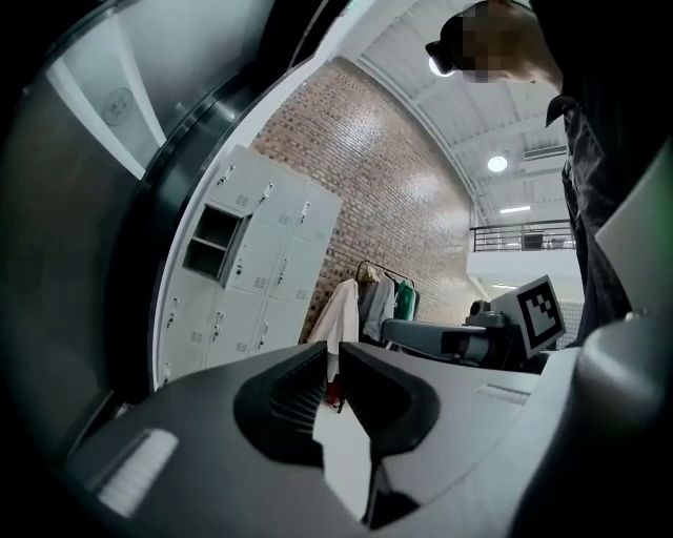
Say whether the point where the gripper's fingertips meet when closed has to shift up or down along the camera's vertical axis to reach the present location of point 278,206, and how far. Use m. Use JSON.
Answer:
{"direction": "up", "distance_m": 0.466}

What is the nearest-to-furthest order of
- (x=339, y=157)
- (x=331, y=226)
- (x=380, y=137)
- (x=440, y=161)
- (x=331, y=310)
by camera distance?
1. (x=331, y=226)
2. (x=331, y=310)
3. (x=339, y=157)
4. (x=380, y=137)
5. (x=440, y=161)

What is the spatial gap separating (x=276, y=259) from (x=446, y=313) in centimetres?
404.7

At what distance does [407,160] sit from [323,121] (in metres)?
1.641

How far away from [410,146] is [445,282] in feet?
9.653

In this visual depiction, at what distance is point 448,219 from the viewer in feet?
10.500

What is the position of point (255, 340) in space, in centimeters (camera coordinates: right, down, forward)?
(-55.0, 49.4, 94.1)

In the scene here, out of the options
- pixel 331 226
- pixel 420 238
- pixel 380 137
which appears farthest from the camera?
pixel 420 238

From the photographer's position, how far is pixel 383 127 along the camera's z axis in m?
2.051

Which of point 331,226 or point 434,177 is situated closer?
point 331,226

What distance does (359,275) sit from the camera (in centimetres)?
166.2

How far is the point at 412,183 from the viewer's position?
241.8 cm

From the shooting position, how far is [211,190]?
0.766 meters

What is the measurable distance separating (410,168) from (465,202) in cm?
315.4

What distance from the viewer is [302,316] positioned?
1111 mm

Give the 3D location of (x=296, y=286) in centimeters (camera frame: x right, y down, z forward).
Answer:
(-28.5, 13.0, 107.9)

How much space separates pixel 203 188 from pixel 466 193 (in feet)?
20.971

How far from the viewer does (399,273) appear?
2271 mm

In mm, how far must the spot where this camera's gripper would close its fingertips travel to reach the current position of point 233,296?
1009

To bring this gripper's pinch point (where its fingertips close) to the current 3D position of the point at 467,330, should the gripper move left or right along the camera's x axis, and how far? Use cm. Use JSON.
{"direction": "right", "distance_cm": 12.0}

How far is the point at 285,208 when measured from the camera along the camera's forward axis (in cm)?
101.6

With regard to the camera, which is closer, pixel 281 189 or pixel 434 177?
pixel 281 189

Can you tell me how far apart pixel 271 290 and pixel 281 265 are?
0.179 meters

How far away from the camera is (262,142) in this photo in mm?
1227

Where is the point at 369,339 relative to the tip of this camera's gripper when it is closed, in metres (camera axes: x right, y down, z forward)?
(0.316, 0.666, 1.368)

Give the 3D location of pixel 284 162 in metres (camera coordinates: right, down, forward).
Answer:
(-0.521, -1.049, 1.365)

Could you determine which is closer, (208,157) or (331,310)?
(208,157)
